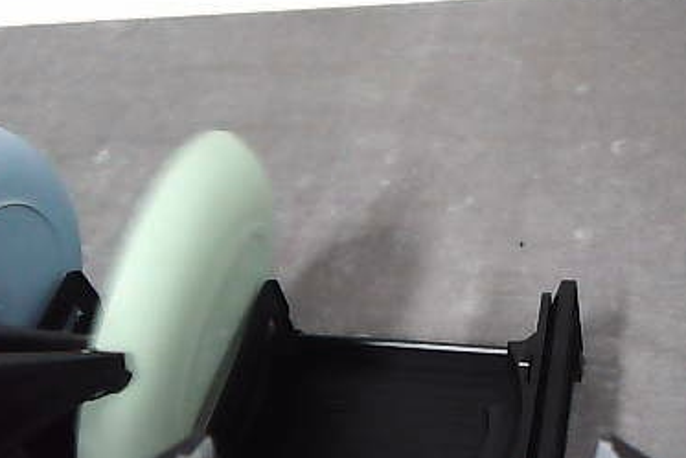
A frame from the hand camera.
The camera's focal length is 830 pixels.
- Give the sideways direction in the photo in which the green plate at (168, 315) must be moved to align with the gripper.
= right
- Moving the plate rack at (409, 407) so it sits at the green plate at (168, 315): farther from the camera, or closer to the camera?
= closer
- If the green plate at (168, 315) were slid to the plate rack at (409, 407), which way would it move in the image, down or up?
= down
